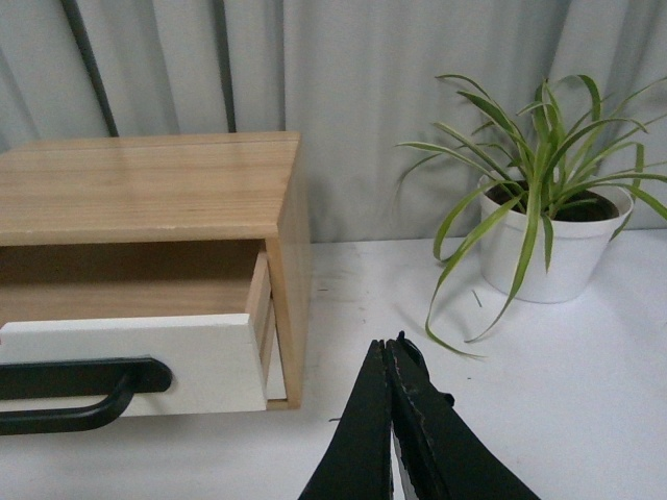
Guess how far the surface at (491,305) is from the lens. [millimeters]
551 millimeters
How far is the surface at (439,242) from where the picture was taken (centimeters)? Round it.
56 centimeters
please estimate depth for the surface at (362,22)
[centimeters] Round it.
51 centimeters
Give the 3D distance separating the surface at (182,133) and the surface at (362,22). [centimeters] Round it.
28 centimeters
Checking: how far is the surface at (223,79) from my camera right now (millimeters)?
542 millimeters
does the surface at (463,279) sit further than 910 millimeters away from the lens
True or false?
false
